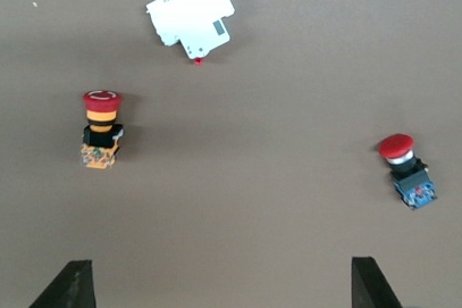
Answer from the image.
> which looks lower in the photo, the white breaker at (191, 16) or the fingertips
The fingertips
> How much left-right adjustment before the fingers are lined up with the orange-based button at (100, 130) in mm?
142 millimetres to the left
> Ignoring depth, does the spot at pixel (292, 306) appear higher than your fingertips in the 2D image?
No
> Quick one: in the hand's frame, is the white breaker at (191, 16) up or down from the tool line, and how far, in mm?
115 millimetres up
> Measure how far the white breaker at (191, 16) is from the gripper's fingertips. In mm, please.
About 302 millimetres
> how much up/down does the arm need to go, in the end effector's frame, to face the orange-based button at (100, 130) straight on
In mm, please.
2 millimetres up
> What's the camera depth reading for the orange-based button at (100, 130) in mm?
About 452 millimetres
